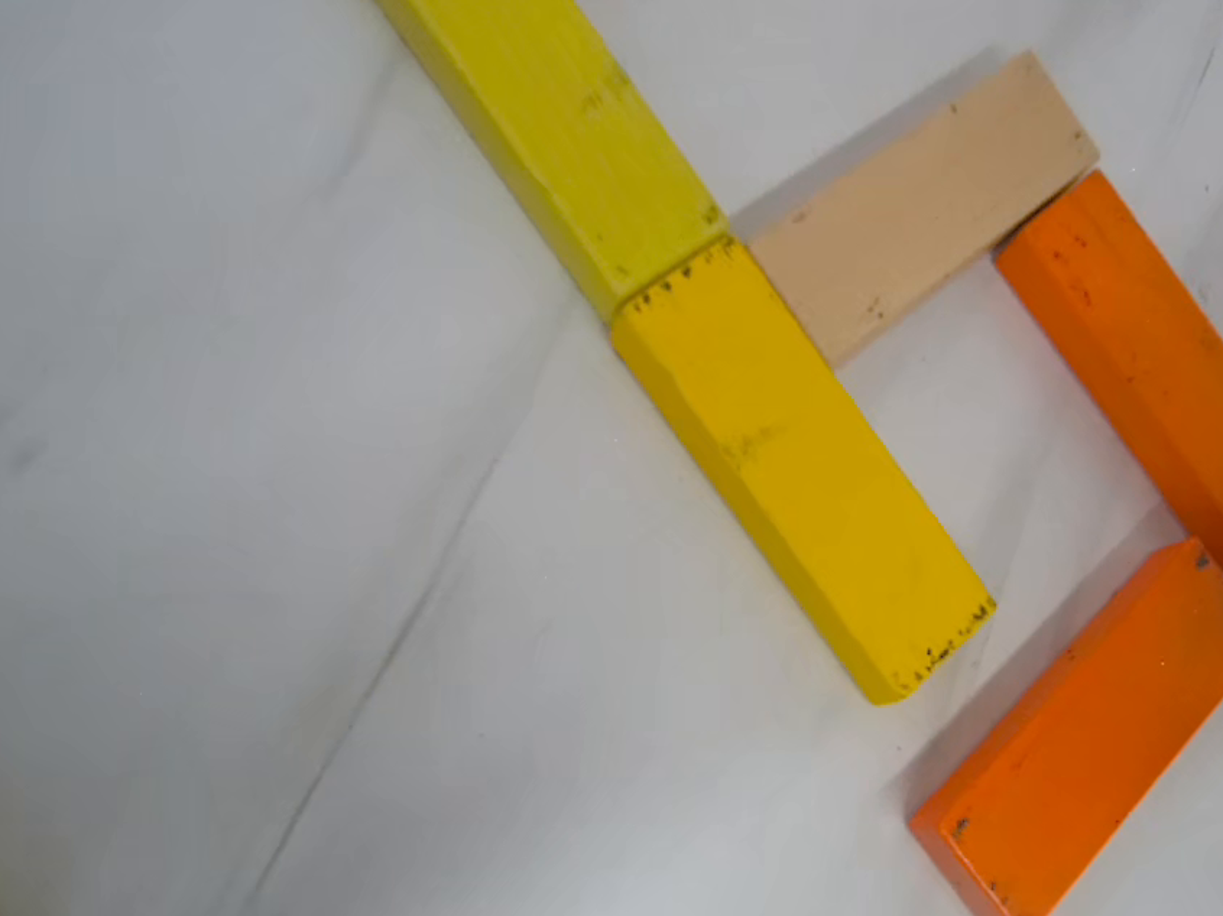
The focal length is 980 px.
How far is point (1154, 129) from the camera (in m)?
0.250
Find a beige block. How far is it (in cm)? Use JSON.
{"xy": [972, 172], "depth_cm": 21.4}
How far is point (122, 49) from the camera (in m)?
0.179
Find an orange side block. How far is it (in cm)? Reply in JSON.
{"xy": [1058, 775], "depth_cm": 19.7}
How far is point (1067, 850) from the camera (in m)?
0.195
